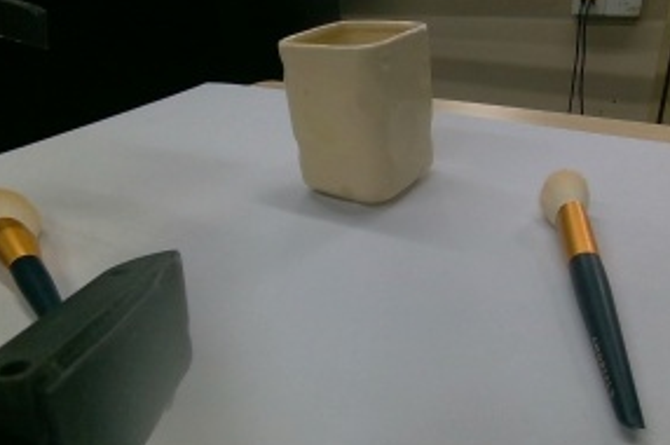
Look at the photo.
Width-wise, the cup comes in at 0.098 metres.
